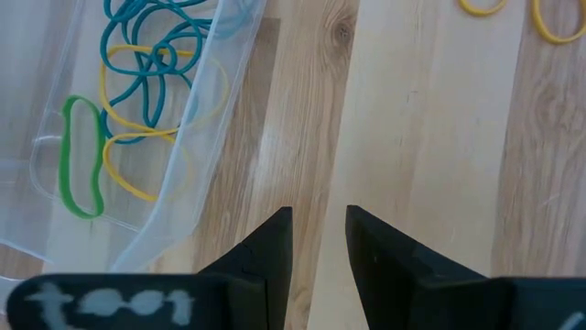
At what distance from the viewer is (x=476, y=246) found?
0.520 ft

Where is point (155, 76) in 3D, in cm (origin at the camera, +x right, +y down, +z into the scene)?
(-8.6, -5.6, 18.1)

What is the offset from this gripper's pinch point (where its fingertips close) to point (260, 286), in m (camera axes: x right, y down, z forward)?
(-0.016, 0.002, -0.058)

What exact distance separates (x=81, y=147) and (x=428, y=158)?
21.2 cm

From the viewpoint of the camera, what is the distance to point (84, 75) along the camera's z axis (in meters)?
0.189

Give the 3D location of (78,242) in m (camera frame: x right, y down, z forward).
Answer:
(-0.138, 0.047, 0.187)

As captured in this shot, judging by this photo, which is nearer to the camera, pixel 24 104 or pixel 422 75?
pixel 422 75

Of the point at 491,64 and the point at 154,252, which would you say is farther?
the point at 154,252

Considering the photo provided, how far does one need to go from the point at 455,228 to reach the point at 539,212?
0.044 m

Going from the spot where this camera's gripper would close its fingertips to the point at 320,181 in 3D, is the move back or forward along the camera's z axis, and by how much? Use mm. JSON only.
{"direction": "forward", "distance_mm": 60}

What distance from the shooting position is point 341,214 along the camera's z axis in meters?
0.168

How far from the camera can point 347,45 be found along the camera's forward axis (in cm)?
17.0

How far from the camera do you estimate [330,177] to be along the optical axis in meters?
0.169

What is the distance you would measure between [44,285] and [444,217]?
169 mm

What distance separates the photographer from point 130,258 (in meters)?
0.183

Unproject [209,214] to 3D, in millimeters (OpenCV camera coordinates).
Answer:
(-51, 28, 178)

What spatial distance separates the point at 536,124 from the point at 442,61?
0.059 metres

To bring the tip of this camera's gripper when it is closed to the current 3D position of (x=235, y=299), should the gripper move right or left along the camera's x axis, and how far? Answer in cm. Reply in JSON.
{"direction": "left", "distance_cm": 1.7}

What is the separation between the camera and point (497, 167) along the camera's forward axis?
0.158 metres

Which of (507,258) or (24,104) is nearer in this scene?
(507,258)

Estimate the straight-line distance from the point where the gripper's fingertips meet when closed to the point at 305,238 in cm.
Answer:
6.4

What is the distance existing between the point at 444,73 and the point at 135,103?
184 mm

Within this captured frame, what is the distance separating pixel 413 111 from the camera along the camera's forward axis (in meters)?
0.164

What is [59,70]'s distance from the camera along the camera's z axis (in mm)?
191

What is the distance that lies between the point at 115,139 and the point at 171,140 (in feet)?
0.115
